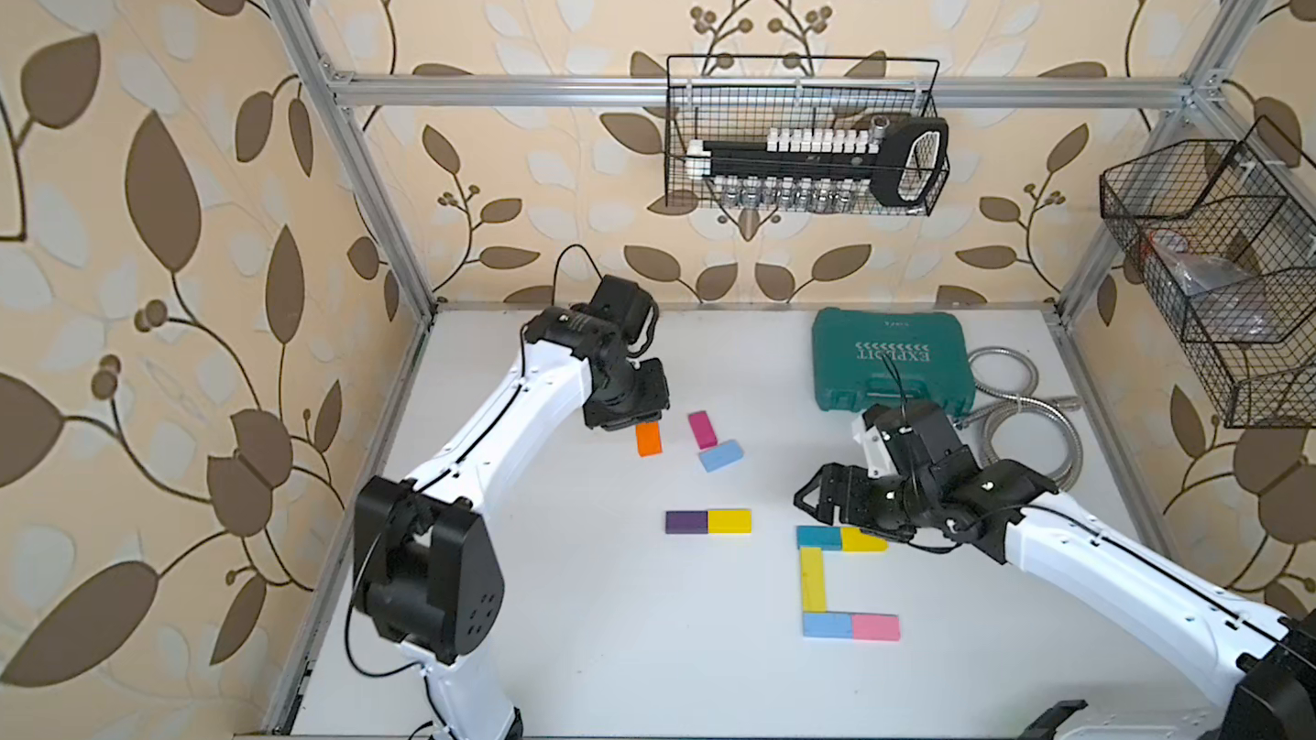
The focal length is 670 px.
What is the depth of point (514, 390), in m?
0.558
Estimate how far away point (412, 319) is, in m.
1.261
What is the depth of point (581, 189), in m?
1.082
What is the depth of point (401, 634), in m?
0.516
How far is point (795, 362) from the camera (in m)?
1.134
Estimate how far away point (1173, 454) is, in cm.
99.1
